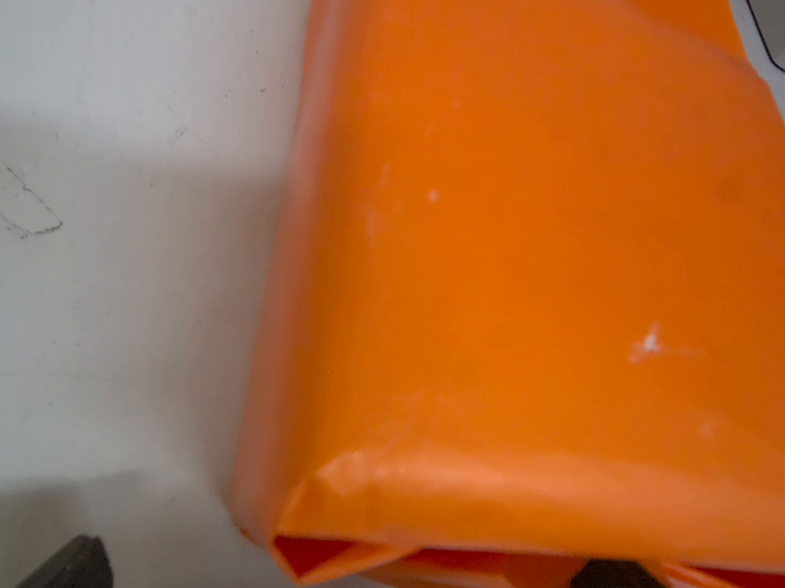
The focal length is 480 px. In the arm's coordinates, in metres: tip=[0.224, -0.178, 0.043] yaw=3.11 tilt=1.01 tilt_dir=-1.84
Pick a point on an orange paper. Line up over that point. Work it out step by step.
Orange paper: at (570, 363)
Where the gripper would land: (297, 563)
Gap right in the image ≈ 0.029 m
Gap up in the image ≈ 0.029 m
Image right, in the arm's axes = (cos(yaw), sin(yaw)) = (cos(3.11), sin(3.11)) = (-1.000, 0.032)
Image up, in the arm's axes = (-sin(yaw), cos(yaw)) = (-0.032, -1.000)
Move = gap right × image right + gap up × image up = 0.029 × (-1.000, 0.032) + 0.029 × (-0.032, -1.000) = (-0.030, -0.028) m
New position = tip + move = (0.224, -0.178) + (-0.030, -0.028) = (0.194, -0.206) m
Length of the move = √((-0.030)² + (-0.028)²) = 0.041 m
Lined up before the move (within 0.02 m)? 0.041 ≥ 0.02, so no
